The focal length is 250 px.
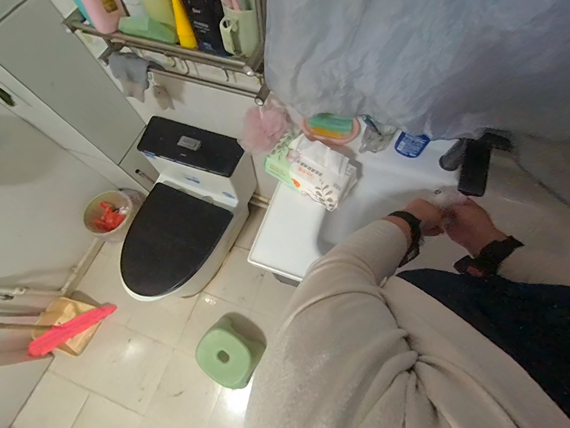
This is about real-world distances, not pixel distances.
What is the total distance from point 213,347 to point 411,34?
127.4 cm

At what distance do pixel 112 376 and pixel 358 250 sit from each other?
5.184ft

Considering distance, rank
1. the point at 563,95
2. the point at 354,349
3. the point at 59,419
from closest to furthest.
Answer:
the point at 354,349, the point at 563,95, the point at 59,419

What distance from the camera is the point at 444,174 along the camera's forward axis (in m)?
0.644

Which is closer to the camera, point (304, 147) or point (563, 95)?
point (563, 95)

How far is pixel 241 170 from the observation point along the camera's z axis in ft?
4.628

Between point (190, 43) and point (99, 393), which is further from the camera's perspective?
point (99, 393)

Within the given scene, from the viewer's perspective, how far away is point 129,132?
3.401 ft

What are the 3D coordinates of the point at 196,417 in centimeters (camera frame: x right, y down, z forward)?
(-44.5, 102.1, 124.2)

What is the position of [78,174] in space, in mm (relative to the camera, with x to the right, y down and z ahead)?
(-1069, -203, 1282)

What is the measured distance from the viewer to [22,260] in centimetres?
117.2

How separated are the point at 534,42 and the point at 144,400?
5.901ft

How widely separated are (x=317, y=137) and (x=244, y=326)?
110.4cm

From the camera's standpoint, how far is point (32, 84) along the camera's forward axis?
725mm

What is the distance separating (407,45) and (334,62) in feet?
0.372

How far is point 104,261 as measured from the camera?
1.516 m

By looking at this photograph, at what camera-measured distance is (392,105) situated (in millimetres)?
466

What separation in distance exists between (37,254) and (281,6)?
158.3 centimetres

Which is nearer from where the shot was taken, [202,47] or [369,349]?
[369,349]

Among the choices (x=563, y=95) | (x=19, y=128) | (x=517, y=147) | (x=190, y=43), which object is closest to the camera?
(x=563, y=95)

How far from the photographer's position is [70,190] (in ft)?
4.252

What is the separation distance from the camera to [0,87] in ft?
2.439

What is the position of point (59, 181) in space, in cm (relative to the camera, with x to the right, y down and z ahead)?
(-111.9, -16.1, 123.1)
